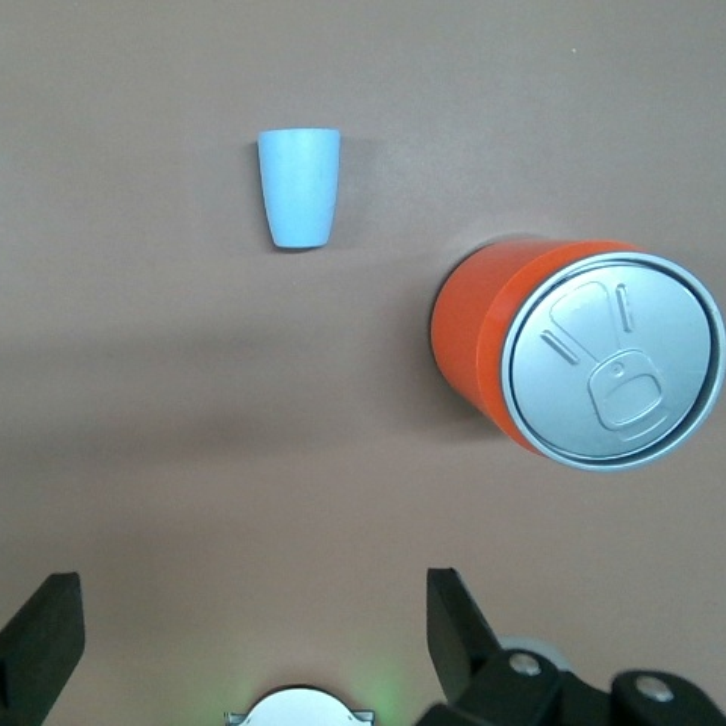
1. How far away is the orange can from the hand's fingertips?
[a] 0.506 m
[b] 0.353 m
b
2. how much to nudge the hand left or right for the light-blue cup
0.019 m right.
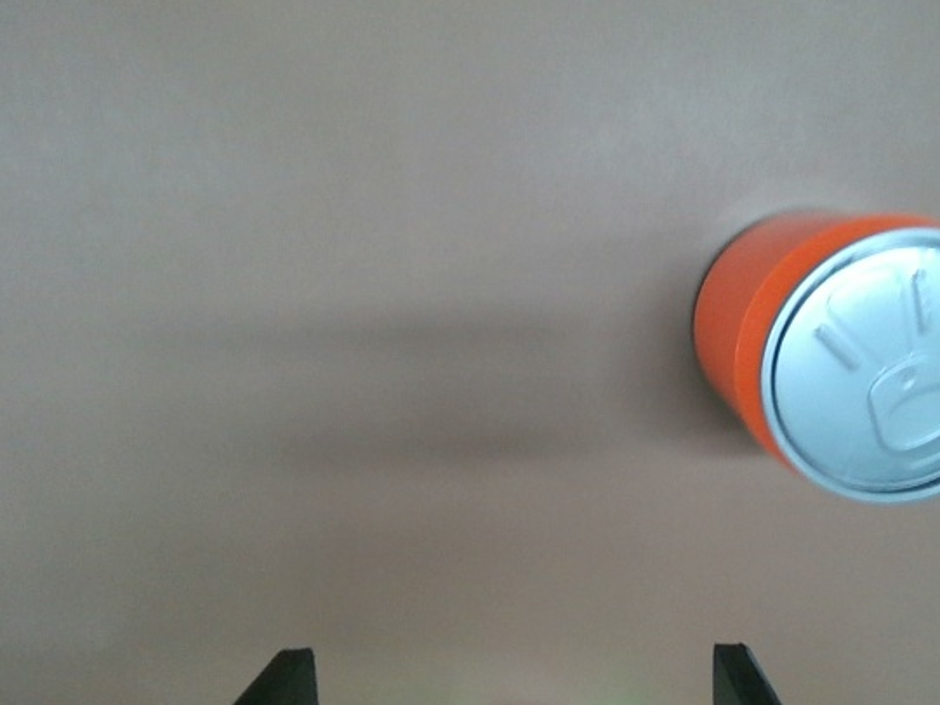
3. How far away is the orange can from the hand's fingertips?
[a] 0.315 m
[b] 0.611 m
a
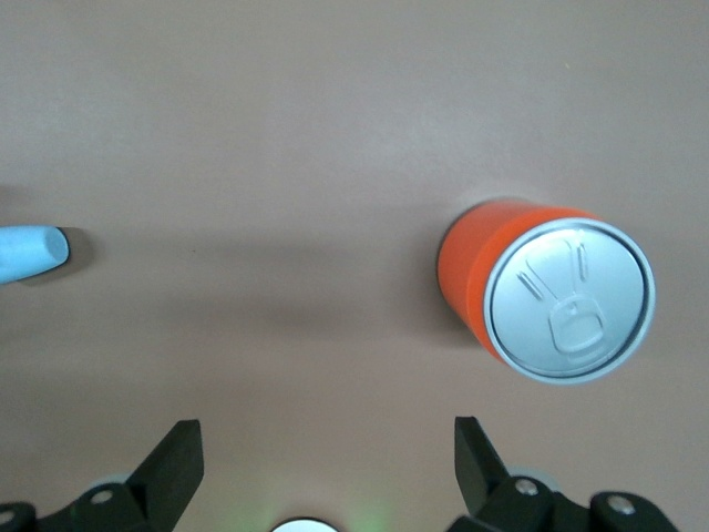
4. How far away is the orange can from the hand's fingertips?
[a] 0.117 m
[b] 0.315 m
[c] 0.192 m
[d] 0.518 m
b
